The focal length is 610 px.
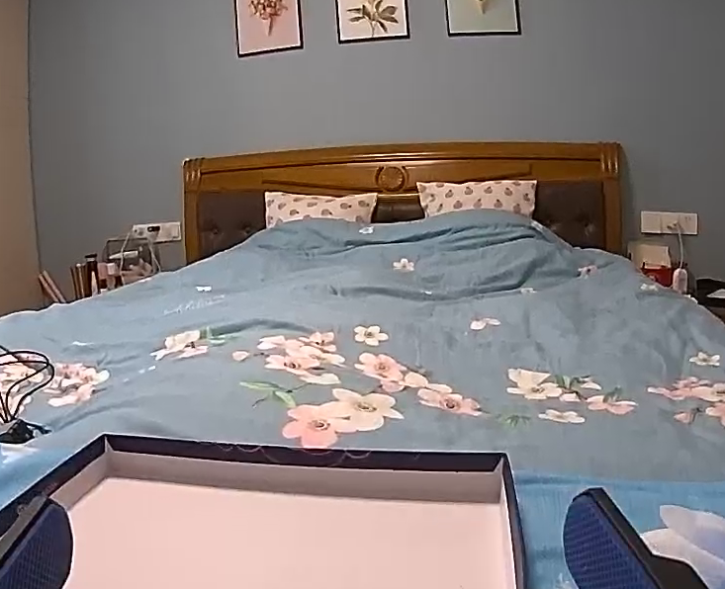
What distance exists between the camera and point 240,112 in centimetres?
250.9

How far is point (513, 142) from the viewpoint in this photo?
2250 mm

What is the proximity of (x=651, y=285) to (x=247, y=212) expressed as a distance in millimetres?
1598

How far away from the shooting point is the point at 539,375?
93.3cm

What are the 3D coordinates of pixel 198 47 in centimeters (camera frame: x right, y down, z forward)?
(-71.2, -111.4, 249.3)

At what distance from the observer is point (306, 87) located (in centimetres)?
243.3

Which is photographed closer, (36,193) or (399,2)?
(399,2)

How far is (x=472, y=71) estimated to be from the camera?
229.1 centimetres

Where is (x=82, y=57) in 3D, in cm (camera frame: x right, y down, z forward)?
(-135.0, -119.4, 261.1)

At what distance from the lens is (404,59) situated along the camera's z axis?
7.658ft

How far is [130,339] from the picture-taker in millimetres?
1131

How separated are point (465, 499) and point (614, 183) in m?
2.097

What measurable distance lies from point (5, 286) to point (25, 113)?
0.905 metres

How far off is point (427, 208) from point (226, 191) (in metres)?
0.857

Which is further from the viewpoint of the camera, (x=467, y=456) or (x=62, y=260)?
(x=62, y=260)

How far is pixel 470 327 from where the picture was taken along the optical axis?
119.5 cm

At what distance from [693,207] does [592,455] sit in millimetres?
2019

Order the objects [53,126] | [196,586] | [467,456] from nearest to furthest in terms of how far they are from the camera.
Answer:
[196,586], [467,456], [53,126]

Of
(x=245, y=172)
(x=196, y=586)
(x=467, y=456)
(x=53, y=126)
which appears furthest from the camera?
(x=53, y=126)

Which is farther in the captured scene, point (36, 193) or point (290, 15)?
point (36, 193)

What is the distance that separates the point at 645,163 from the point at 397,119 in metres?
1.020

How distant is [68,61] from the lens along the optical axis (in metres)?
2.630

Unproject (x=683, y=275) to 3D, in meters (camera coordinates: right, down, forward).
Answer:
(1.260, -0.091, 2.146)
